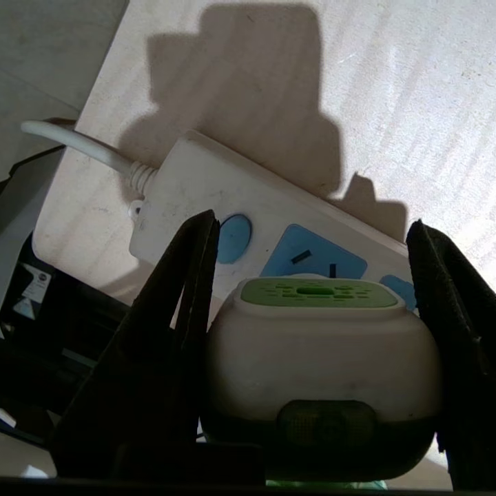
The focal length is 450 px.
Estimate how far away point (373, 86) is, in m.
0.18
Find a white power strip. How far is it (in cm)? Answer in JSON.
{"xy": [300, 238], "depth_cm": 17.3}
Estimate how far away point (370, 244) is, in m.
0.17
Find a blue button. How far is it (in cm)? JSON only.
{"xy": [235, 231], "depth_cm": 17.1}
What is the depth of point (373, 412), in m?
0.07
